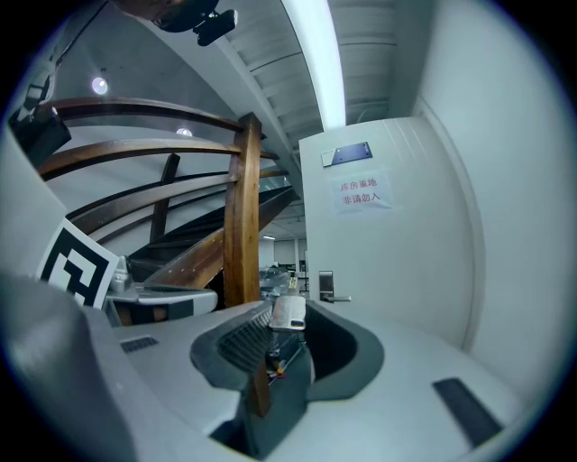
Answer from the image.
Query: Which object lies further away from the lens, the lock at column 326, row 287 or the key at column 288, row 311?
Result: the lock
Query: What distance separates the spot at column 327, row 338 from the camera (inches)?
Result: 2.8 in
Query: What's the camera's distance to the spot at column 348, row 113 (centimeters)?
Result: 101.6 cm
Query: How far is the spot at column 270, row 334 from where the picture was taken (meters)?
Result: 0.096 m
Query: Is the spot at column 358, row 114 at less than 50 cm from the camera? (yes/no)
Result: no
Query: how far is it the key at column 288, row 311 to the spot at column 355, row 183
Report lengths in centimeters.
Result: 71.0 cm
